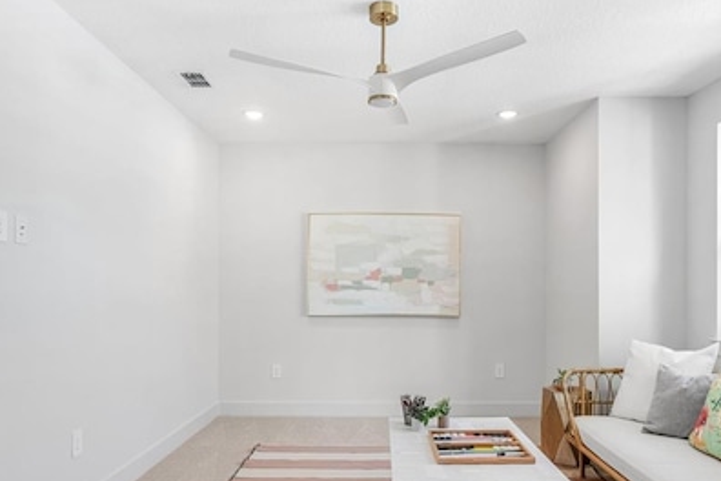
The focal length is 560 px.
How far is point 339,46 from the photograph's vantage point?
3.09 m

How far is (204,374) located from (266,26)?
2.91m

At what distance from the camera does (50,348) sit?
258 centimetres

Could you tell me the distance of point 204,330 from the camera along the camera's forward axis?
4.70 meters

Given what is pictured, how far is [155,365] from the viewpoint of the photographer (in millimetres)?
3708

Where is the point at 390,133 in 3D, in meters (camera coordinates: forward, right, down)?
(4.81, 0.26, -0.87)

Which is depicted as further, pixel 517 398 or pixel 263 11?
pixel 517 398

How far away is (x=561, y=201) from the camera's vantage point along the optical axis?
4.60m

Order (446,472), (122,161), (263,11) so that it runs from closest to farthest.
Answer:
(446,472)
(263,11)
(122,161)

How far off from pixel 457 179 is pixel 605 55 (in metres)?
2.01

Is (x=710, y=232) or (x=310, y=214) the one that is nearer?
(x=710, y=232)

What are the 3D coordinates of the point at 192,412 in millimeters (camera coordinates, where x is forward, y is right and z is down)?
(4342, -1306, 1349)

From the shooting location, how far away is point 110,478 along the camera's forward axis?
3.04 metres

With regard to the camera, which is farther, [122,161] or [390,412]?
[390,412]

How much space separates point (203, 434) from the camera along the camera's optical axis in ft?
14.3

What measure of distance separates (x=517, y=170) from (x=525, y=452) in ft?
10.5

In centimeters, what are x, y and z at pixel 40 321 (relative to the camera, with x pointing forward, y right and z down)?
(253, -140, 37)

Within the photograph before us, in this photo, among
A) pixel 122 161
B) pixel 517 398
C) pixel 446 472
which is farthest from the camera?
pixel 517 398

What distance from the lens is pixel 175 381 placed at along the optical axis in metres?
4.05

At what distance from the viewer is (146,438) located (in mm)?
3541

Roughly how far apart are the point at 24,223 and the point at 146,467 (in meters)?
1.83

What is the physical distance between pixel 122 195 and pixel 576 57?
2.69 meters

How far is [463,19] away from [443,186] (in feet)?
7.80
